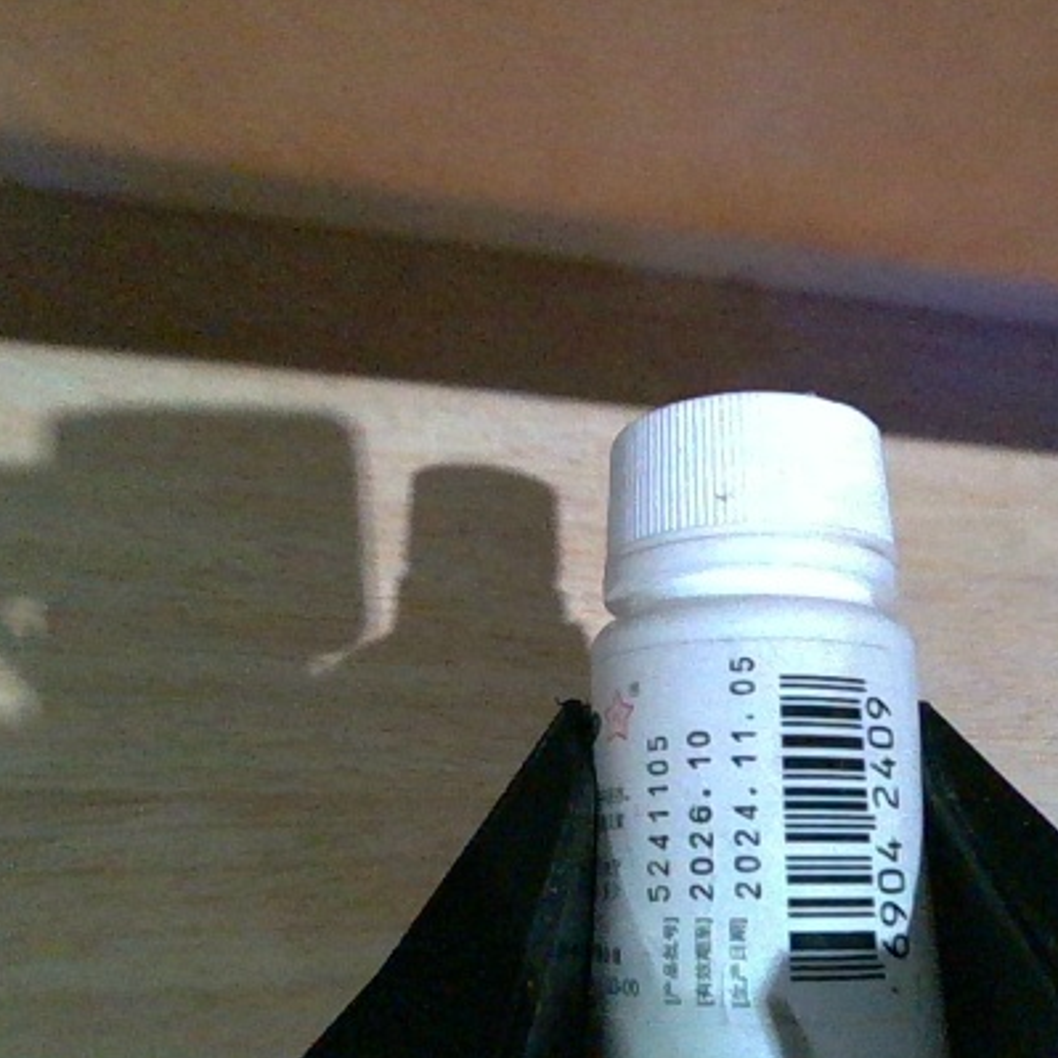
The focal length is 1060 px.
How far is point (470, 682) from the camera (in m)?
0.184
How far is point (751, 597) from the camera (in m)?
0.086
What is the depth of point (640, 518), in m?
0.093
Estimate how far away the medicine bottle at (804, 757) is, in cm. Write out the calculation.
Actual size ~ 2.7 cm
Opposite edges: (595, 757), (921, 757)
Apparent size = 921 - 595 = 326 px
Distance from the camera = focal length * actual size / apparent size = 1060 * 2.7 / 326 = 8.8 cm
